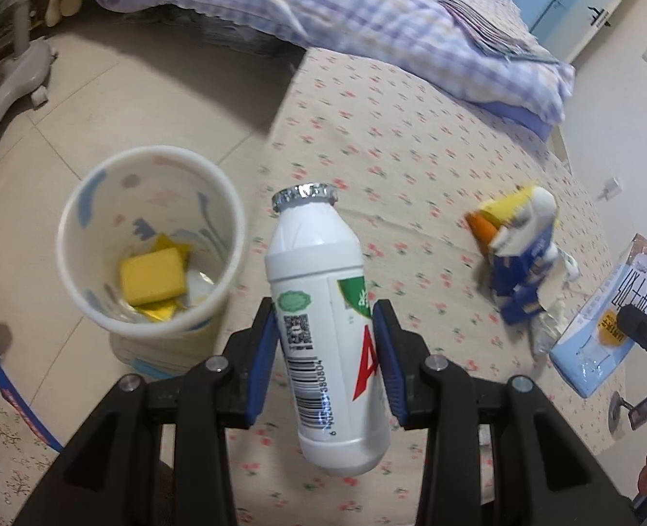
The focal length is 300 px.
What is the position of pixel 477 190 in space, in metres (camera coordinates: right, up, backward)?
(0.203, 0.091, -0.346)

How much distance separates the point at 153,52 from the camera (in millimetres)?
681

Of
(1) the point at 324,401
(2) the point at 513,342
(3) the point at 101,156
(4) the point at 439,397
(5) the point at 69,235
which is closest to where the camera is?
(4) the point at 439,397

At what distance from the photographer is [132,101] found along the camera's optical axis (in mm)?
602

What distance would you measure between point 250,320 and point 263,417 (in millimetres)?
76

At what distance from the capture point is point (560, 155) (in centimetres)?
122.1

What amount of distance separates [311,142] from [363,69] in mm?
191

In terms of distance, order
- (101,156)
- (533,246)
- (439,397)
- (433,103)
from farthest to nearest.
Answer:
1. (101,156)
2. (433,103)
3. (533,246)
4. (439,397)

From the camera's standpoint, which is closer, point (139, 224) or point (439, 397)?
point (439, 397)

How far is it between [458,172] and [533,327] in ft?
0.71

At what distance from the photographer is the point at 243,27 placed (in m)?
0.68

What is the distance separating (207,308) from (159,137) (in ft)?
1.92

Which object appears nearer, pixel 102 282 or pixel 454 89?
pixel 102 282

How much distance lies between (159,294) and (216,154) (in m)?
0.41

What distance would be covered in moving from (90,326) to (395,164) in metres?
0.57

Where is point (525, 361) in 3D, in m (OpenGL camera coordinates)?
(0.229, -0.120, -0.271)

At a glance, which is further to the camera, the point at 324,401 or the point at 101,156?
the point at 101,156

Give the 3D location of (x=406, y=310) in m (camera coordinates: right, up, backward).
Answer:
(0.072, -0.042, -0.252)

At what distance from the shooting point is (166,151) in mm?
255

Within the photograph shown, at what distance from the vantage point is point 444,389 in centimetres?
6.8

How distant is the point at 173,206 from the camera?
1.106 feet

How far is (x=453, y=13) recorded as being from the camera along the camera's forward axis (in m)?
0.36

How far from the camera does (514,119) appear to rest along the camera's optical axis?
43.4cm
